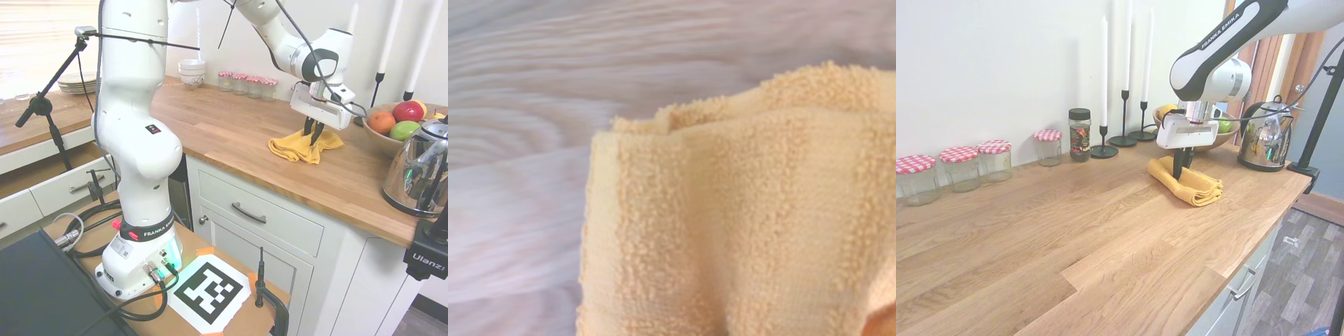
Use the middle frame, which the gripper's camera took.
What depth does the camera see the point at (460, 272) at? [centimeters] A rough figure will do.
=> Estimated at 17 cm.
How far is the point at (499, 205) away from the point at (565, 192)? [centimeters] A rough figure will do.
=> It comes to 3 cm.
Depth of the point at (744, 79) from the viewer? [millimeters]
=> Somewhere near 158 mm.
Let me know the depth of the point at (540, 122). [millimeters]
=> 165 mm, roughly.
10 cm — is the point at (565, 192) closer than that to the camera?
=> No
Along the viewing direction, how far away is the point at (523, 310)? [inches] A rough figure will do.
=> Roughly 6 in.
